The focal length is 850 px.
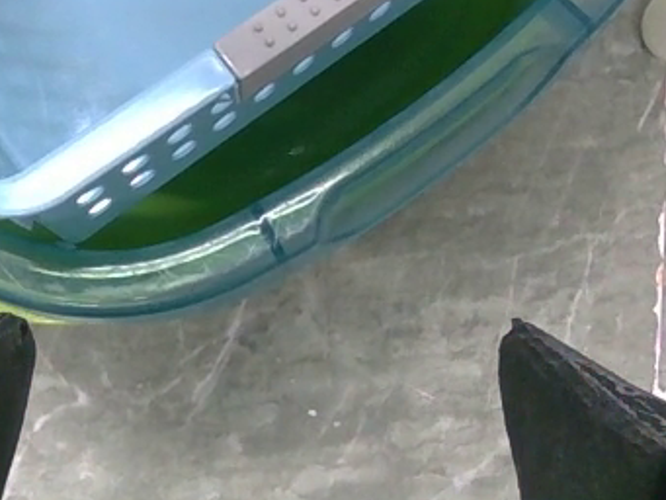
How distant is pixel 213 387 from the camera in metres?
0.346

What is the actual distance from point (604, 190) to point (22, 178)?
0.270 m

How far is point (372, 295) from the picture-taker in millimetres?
356

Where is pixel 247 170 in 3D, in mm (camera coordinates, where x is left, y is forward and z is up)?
(34, 331, 31)

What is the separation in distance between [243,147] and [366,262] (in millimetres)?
72

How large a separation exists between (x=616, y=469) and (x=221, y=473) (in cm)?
26.9

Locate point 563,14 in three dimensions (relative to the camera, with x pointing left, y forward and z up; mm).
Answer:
(-60, 221, 62)

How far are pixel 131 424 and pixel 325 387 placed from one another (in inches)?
3.16

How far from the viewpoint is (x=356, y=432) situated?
0.353 metres

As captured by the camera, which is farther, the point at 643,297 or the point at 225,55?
the point at 643,297

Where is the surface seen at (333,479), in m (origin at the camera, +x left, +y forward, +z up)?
(0.000, 0.352, -0.095)

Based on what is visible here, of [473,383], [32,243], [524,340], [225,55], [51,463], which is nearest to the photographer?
[524,340]

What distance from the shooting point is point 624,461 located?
94 mm

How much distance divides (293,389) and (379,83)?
13.0cm

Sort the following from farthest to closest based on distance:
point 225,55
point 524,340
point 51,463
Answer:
point 51,463 > point 225,55 > point 524,340

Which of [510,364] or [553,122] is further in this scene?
[553,122]

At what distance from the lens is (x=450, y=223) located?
36.2 centimetres

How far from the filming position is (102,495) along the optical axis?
338 mm

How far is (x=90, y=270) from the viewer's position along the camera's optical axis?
0.667 feet

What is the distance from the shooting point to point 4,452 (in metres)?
0.135

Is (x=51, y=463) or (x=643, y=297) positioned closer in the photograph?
(x=51, y=463)

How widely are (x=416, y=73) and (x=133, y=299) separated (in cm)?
17.2

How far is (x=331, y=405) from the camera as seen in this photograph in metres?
0.352
